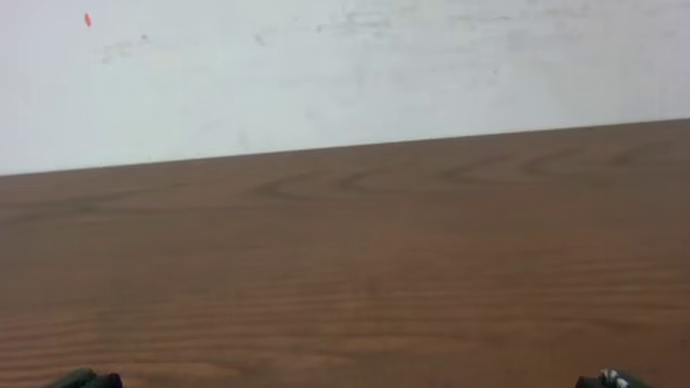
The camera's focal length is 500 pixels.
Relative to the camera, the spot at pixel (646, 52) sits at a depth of 0.607 meters.
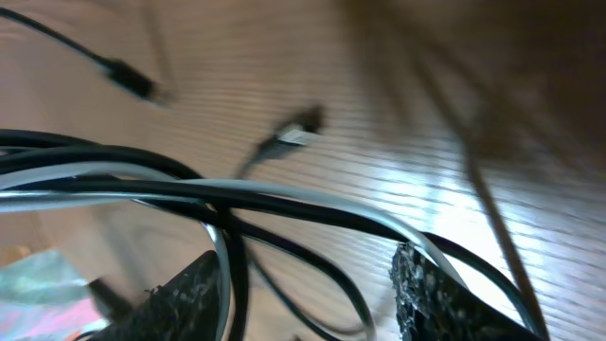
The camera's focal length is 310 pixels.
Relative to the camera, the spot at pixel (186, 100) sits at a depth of 0.195 meters.
